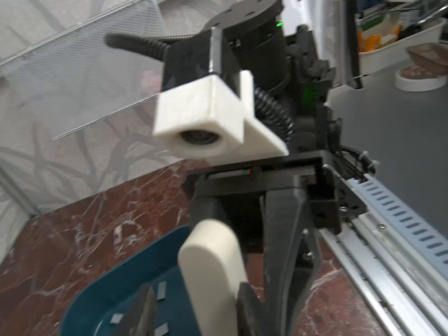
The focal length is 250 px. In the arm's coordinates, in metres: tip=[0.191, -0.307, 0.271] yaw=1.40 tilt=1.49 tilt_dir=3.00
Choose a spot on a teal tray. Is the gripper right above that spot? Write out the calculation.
Teal tray: pixel (92, 304)
Where the gripper would land: (204, 317)
Gap right in the picture ~ -0.253 m
Gap up in the picture ~ 0.164 m
Picture right, in the arm's axes = (cos(yaw), sin(yaw)) = (cos(1.40), sin(1.40)) = (0.170, 0.985)
Picture up, in the arm's axes = (-sin(yaw), cos(yaw)) = (-0.985, 0.170)
Move = gap right * picture right + gap up * picture up = -0.253 * (0.170, 0.985) + 0.164 * (-0.985, 0.170) = (-0.205, -0.221) m
New position = tip + move = (0.191, -0.307) + (-0.205, -0.221) = (-0.014, -0.528) m
Length of the move = sqrt((-0.205)**2 + (-0.221)**2) = 0.301 m
Lined up (within 0.02 m)? 0.301 >= 0.02, so no
